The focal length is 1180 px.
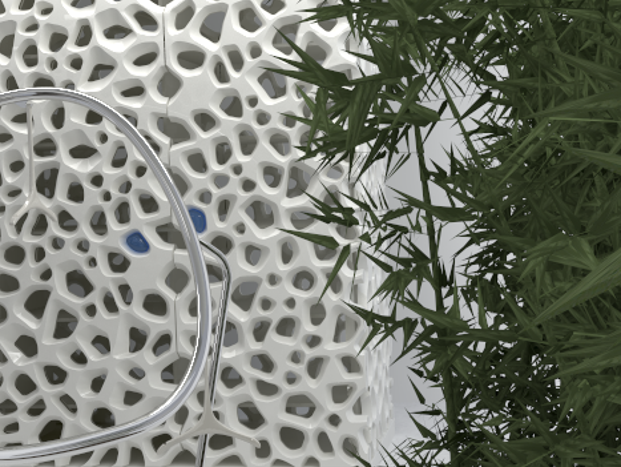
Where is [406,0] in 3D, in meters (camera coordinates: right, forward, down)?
(0.11, 1.36, -0.27)

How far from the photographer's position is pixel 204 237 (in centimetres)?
620

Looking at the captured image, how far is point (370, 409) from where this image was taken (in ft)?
20.6

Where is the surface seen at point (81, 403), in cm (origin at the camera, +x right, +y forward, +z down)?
(-122, 637, 91)

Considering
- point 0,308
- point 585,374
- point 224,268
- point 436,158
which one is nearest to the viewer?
point 585,374

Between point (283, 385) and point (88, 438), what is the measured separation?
2.39m

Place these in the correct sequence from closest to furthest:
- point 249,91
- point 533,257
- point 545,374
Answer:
1. point 533,257
2. point 545,374
3. point 249,91

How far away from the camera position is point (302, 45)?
608 cm

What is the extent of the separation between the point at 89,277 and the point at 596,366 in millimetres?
5567

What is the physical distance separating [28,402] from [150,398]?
0.68m

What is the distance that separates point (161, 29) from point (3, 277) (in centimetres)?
172

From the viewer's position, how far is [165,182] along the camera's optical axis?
16.8ft

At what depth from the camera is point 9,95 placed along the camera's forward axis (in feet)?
18.5

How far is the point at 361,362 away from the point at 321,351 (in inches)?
8.5

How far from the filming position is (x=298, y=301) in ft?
20.1

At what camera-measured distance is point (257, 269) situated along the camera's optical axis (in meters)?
6.18

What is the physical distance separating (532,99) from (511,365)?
1.23m

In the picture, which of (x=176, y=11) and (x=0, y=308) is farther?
(x=0, y=308)

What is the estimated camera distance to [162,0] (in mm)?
6475

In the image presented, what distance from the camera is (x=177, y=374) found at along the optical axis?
6558mm

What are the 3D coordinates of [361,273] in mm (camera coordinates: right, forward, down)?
(262, 6077, 206)

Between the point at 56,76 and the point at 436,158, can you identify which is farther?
the point at 436,158

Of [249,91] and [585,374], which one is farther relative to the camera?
[249,91]
